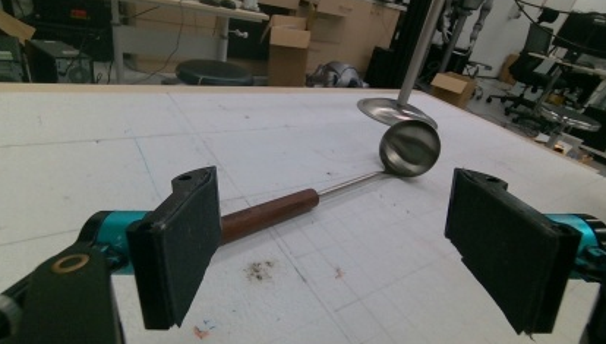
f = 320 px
Q1. What is the distance between the ladle at 344,185 and point 226,267, measured point to point?
A1. 15.8 cm or so.

Q2. hey which is further back, the ladle at 344,185 or point 436,294
A2. The ladle at 344,185 is deeper.

Q3. Would you say point 155,106 lies more than 30 cm from where the camera is?
A3. yes

Q4. Is point 208,69 nearer the camera than point 226,267 is?
A4. no

Q5. Which one is more distant from the lens: point 337,84 or point 395,215?
A5. Probably point 337,84.

Q6. How far off is point 27,90 from whoever took this picture?
A6. It's roughly 36.3 cm from the lens.

